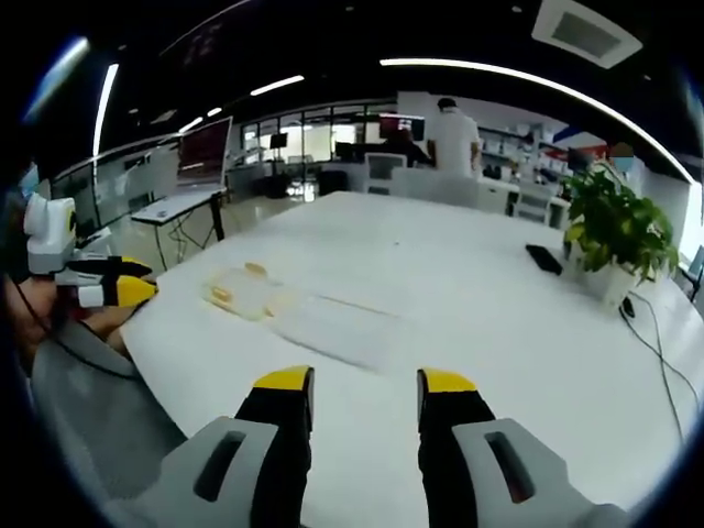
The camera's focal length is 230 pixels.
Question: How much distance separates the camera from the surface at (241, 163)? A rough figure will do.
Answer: Approx. 4628 mm.

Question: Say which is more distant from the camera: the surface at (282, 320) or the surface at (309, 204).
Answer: The surface at (309, 204).

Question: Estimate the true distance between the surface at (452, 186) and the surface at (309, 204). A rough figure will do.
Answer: Approx. 727 mm.

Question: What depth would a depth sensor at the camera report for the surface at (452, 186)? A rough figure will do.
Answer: Approx. 1101 mm.

